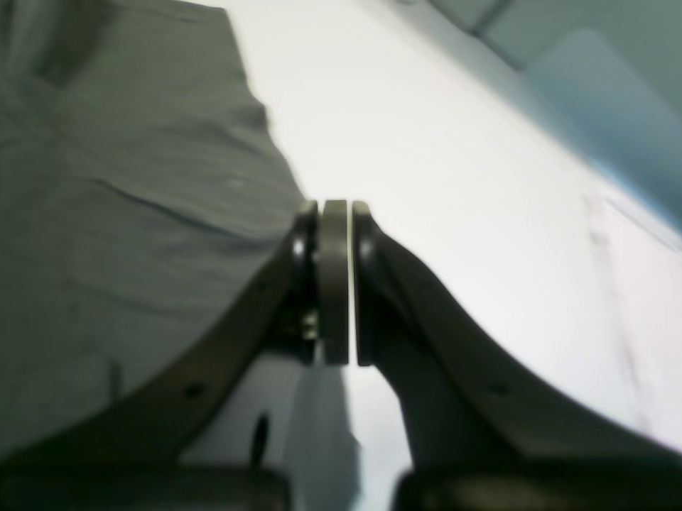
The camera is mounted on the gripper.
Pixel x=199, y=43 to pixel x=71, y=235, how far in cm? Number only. 16.7
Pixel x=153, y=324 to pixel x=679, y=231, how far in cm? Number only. 87.1
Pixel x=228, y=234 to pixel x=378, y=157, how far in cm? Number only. 15.9
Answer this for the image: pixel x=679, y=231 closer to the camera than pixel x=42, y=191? no
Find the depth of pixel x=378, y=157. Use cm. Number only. 33.6
